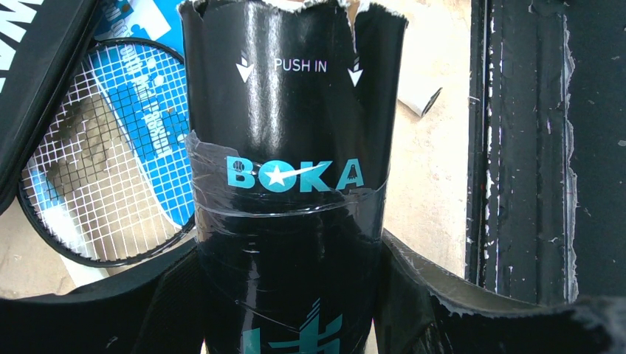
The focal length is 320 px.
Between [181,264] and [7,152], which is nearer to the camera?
[181,264]

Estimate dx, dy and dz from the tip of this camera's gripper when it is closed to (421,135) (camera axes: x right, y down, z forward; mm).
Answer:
(104, -67, 148)

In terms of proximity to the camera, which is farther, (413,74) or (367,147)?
(413,74)

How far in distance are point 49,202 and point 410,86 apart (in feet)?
1.157

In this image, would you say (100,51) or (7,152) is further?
(100,51)

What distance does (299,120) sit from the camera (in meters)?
0.072

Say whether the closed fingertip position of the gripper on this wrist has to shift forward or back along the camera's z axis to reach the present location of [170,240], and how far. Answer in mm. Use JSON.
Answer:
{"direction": "forward", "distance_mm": 132}

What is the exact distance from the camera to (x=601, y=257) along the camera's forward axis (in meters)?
0.246

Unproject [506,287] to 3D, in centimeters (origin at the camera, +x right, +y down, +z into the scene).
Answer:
(15.4, 8.8, 25.6)

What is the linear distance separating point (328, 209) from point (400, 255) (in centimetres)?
3.4

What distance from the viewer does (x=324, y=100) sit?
0.072 metres

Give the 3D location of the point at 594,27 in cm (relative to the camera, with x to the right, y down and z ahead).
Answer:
(24.8, -13.7, 28.2)

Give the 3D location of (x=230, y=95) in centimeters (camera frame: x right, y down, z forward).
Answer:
(-2.0, -1.9, 7.2)

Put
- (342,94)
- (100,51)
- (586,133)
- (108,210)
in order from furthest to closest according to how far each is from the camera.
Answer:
(100,51), (108,210), (586,133), (342,94)

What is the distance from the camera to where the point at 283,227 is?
0.262ft

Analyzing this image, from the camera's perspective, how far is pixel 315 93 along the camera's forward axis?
0.071 meters

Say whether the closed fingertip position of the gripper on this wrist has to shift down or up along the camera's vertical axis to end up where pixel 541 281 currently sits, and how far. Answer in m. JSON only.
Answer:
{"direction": "down", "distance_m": 0.057}

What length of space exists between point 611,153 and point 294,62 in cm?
31.3

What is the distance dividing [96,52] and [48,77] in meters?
0.055

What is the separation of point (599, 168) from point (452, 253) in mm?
138

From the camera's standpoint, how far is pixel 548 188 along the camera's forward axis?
10.43 inches

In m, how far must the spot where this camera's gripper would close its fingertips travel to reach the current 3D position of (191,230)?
0.178

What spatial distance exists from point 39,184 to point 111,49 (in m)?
0.156

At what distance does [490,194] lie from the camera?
27.3 centimetres

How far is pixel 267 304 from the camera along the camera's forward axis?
8.7 cm

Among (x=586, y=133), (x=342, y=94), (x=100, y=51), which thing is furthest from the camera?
(x=100, y=51)

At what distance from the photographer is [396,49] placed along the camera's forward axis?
0.077 meters
